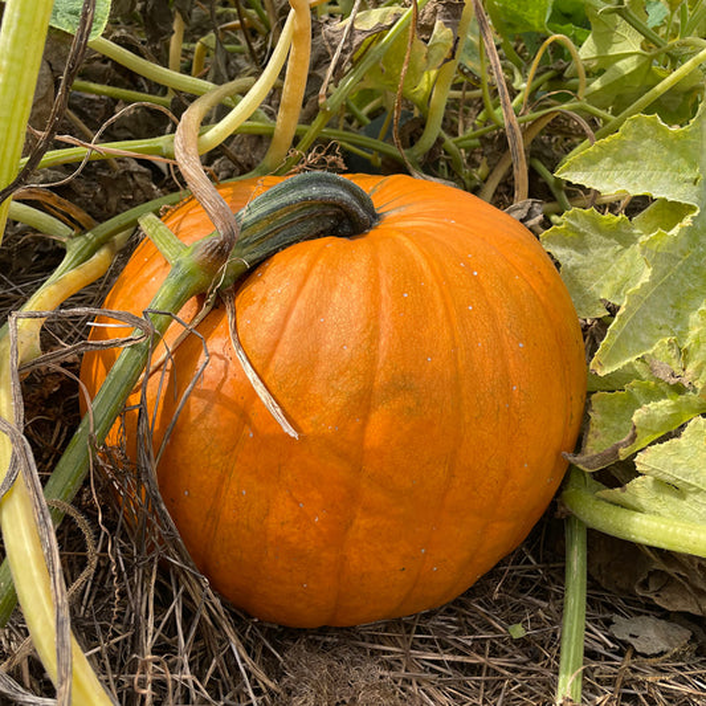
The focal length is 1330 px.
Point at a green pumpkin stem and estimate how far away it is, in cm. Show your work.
Location: (296, 219)
Opposite edges: (203, 254), (364, 192)
Span in the image = √((364 − 203)² + (254 − 192)²) = 173 px
Real span ≈ 10.0 cm
Distance = focal length × real span / span in the image = 1330 × 10.0 / 173 = 76.9 cm
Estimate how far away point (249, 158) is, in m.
0.932
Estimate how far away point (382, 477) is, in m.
0.726
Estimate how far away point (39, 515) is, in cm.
63.1
